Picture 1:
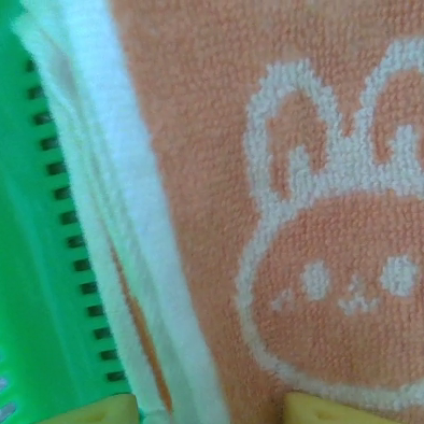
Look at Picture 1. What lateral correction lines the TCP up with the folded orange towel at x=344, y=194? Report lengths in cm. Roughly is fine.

2 cm right

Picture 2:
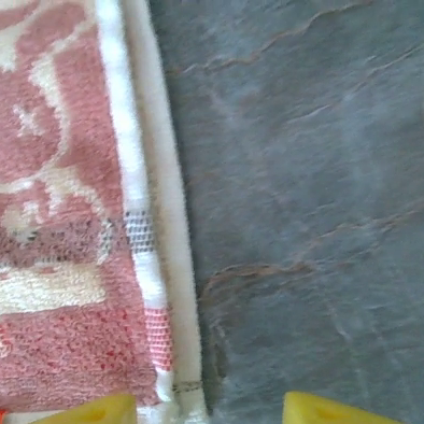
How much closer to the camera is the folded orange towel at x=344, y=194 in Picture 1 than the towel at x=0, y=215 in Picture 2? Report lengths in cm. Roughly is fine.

4 cm

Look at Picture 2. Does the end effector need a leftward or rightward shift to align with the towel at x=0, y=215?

Left

